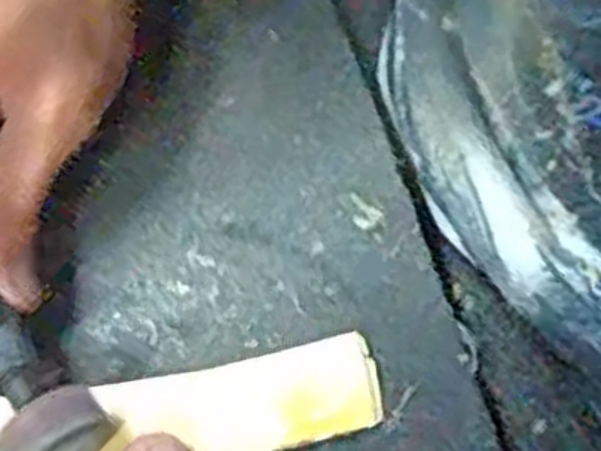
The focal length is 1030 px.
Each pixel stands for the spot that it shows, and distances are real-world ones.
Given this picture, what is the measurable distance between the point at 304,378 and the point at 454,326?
0.170ft

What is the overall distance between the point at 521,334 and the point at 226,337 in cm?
9.4

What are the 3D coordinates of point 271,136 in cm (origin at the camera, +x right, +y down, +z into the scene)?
(-1.0, -3.2, 36.0)

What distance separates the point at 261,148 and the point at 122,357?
87 millimetres

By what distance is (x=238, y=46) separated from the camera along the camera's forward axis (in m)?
0.37

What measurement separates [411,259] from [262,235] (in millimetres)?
50

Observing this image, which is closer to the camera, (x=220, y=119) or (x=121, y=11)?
(x=121, y=11)

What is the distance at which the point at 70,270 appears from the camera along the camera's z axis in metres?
0.34

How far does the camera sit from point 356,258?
33.9cm

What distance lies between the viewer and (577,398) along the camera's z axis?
0.32 m

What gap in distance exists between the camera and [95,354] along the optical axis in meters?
0.33

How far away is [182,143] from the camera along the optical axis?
36.1cm

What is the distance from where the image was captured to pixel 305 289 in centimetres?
33.4

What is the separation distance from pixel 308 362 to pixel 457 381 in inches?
1.84

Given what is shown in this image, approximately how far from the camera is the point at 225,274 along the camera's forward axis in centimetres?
33.9

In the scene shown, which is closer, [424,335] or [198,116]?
[424,335]

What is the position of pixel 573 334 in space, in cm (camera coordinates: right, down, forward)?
(8.4, 3.3, 31.9)

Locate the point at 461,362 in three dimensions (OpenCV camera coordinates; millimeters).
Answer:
(51, 43, 325)

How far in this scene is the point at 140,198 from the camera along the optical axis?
1.159 feet
